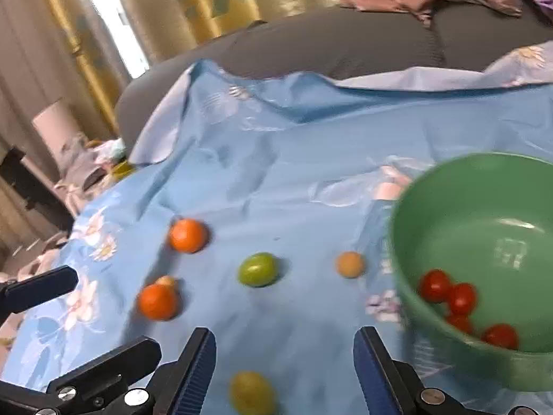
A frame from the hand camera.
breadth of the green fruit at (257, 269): 0.041 metres
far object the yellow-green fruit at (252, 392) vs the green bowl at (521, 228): the green bowl
